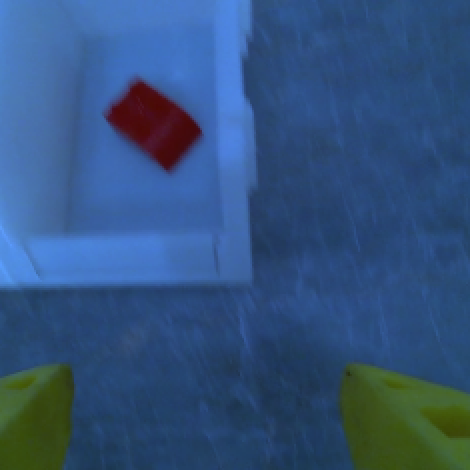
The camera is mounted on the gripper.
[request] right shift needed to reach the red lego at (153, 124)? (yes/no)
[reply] no
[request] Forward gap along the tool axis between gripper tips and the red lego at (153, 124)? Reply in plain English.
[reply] Approximately 6.1 inches.
